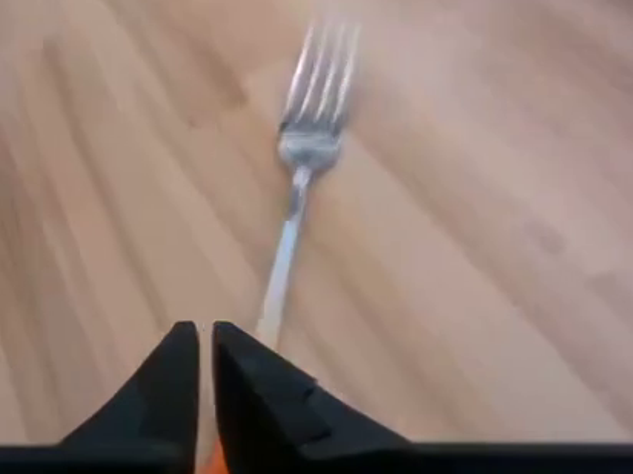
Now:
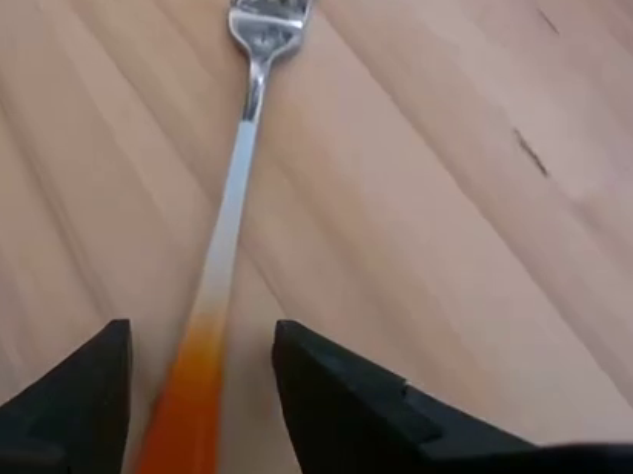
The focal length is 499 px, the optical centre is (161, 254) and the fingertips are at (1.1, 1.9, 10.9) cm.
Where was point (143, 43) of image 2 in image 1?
[214, 166]
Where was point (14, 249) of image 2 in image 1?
[116, 316]
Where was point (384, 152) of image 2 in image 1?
[406, 240]
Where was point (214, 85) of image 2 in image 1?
[266, 194]
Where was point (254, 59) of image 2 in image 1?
[297, 174]
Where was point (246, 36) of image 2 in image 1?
[292, 157]
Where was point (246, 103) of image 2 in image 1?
[290, 207]
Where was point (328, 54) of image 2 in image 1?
[358, 165]
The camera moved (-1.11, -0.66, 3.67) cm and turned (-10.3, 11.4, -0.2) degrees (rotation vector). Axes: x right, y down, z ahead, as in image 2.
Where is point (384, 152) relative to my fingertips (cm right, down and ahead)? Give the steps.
Same point in image 1: (406, 240)
Lens distortion: small
With the camera's turn undone = (406, 240) rotated by (10.3, -11.4, 0.2) degrees = (296, 154)
Shift in x = 296 − 384 = -88 px
Pixels from centre = 296 − 161 = 135 px
Depth = (focal length × move right − pixels from centre × move ahead) ÷ shift = (499 × (-1.11) − 135 × 3.67) ÷ (-88) = (-553.89 − 495.45) ÷ (-88) = -1049.34 ÷ (-88) = 11.9 cm
Right of the camera = (x − centre x) × depth ÷ focal length = (384 − 161) × 11.9 ÷ 499 = 5.3 cm
Down from the camera = (y − centre y) × depth ÷ focal length = (152 − 254) × 11.9 ÷ 499 = -2.4 cm
Offset = (right, down, depth) − fingertips = (5.3, -2.4, 11.9) − (1.1, 1.9, 10.9) = (4.2, -4.3, 1.0) cm
Between the fingers? no
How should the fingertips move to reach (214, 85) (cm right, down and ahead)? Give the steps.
Same point in image 1: (266, 194)
Lens distortion: small
With the camera's turn undone = (266, 194) rotated by (10.3, -11.4, 0.2) degrees = (167, 102)
Shift in x = 167 − 214 = -47 px
Pixels from centre = 167 − 161 = 6 px
Depth = (focal length × move right − pixels from centre × move ahead) ÷ shift = (499 × (-1.11) − 6 × 3.67) ÷ (-47) = (-553.89 − 22.02) ÷ (-47) = -575.91 ÷ (-47) = 12.3 cm
Right of the camera = (x − centre x) × depth ÷ focal length = (214 − 161) × 12.3 ÷ 499 = 1.3 cm
Down from the camera = (y − centre y) × depth ÷ focal length = (85 − 254) × 12.3 ÷ 499 = -4.2 cm
Offset = (right, down, depth) − fingertips = (1.3, -4.2, 12.3) − (1.1, 1.9, 10.9) = (0.2, -6.1, 1.4) cm
Between the fingers? no
